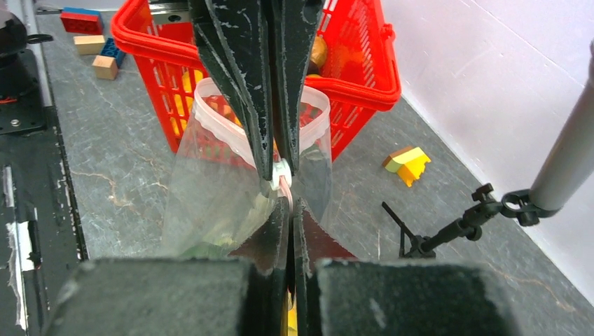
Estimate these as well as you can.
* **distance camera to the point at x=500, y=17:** 556 mm.
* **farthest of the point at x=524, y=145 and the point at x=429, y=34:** The point at x=429, y=34.
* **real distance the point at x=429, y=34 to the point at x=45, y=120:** 767 mm.
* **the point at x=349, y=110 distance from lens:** 368 mm.
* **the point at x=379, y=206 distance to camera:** 545 mm.
